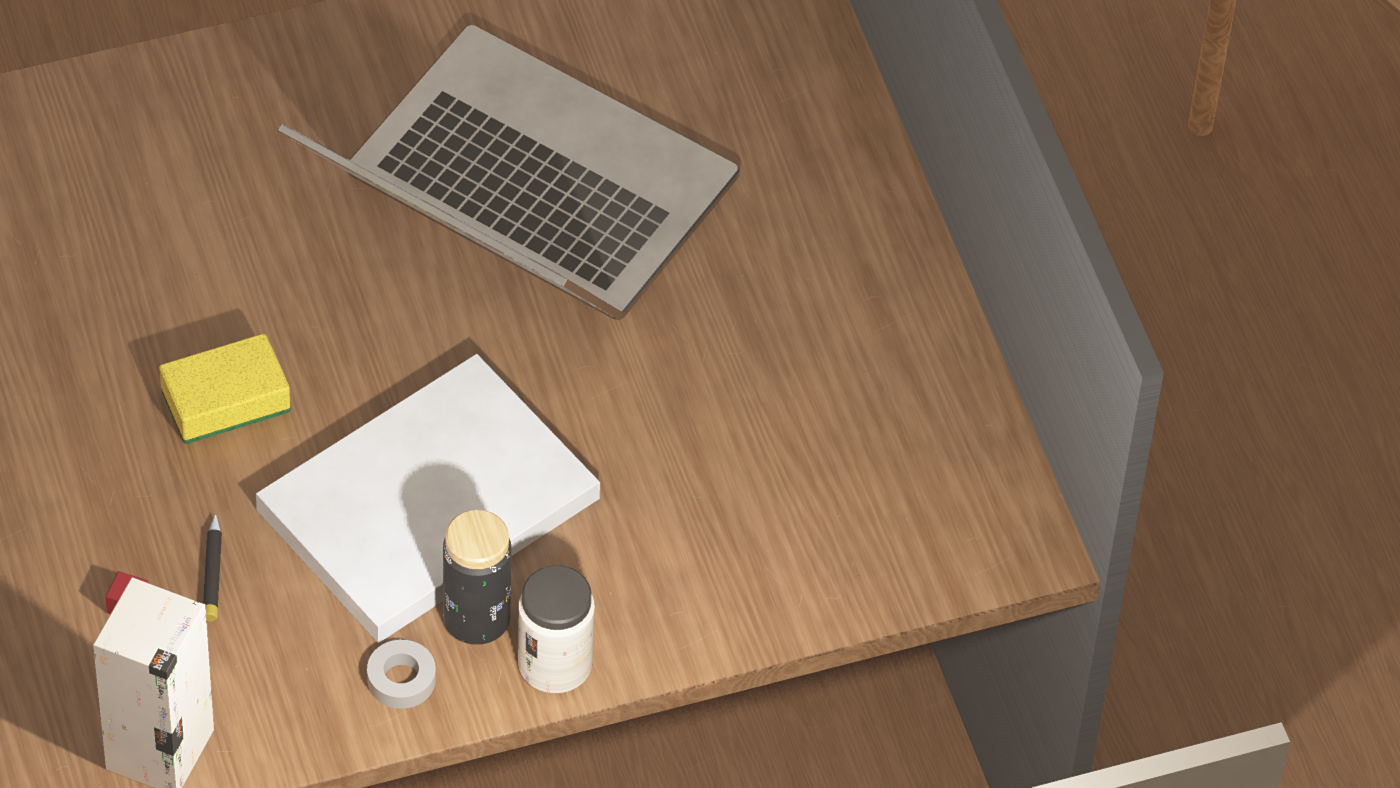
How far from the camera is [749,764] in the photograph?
558.4cm

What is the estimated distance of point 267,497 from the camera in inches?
195.85

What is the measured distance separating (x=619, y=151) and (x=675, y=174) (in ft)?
0.20

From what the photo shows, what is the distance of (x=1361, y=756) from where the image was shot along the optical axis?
561.6cm

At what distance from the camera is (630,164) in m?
5.23

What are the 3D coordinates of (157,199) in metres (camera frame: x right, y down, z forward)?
(-0.519, -0.186, 5.202)

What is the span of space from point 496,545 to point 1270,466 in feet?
4.19

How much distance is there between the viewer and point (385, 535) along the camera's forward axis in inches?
195.09

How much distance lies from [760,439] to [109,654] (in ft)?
2.34

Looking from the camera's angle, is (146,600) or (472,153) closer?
(146,600)

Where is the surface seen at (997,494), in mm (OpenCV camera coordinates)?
(276, 93, 5040)

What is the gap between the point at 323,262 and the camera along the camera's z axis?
203.39 inches

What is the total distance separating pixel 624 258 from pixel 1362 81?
1.28 metres

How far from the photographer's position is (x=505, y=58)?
17.392 feet

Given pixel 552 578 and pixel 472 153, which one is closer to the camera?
pixel 552 578

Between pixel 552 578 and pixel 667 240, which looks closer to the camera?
pixel 552 578

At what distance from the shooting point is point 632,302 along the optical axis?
16.862ft
